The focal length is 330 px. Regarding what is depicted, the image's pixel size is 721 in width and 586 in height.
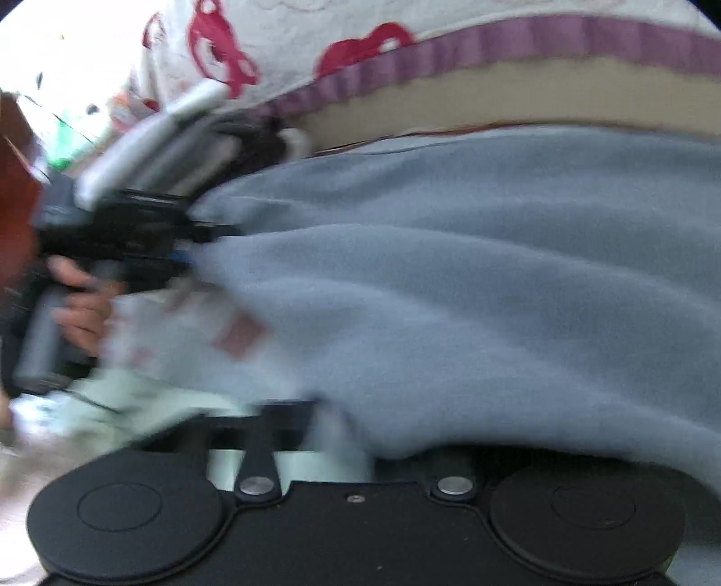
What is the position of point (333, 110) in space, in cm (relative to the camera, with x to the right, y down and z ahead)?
(-3.0, -32.4, 46.7)

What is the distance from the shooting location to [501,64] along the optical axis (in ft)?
0.879

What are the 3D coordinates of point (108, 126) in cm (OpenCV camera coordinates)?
(-75.2, -57.8, 71.4)

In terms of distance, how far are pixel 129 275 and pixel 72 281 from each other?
0.069 metres

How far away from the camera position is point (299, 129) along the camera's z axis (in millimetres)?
539

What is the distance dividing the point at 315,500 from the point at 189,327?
33.2 centimetres

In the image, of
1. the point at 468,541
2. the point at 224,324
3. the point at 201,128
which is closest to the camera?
the point at 468,541

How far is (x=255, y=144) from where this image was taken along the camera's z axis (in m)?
0.462

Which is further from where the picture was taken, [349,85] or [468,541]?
[349,85]

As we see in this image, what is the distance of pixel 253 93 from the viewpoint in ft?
1.669

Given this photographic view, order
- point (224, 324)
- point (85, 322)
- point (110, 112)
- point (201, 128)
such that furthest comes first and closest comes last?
1. point (110, 112)
2. point (201, 128)
3. point (224, 324)
4. point (85, 322)

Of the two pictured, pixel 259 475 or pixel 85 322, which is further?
pixel 85 322

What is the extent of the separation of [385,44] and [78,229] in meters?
0.395

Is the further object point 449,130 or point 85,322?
point 449,130

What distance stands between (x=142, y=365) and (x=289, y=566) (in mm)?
387

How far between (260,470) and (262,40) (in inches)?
23.15

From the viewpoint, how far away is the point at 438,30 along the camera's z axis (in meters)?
0.270

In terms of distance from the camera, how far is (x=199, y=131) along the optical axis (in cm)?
38.0

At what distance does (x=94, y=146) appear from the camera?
2.369 ft

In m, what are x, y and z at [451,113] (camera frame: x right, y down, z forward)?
(0.127, -0.255, 0.363)

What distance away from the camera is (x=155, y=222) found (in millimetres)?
241

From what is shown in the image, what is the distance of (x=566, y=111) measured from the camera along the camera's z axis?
26.4 cm

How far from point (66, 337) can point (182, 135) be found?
1.063 ft
